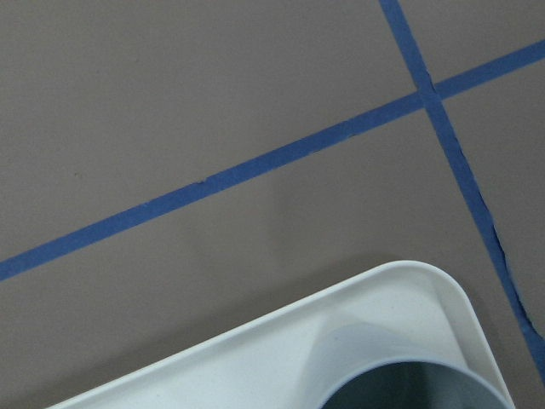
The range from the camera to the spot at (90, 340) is 21.2 cm.
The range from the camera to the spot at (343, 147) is 21.7 cm.
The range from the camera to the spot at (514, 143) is 21.8 cm.
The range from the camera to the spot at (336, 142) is 21.8 cm.
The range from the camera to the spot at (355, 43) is 22.0 cm.
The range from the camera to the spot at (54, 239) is 21.5 cm.
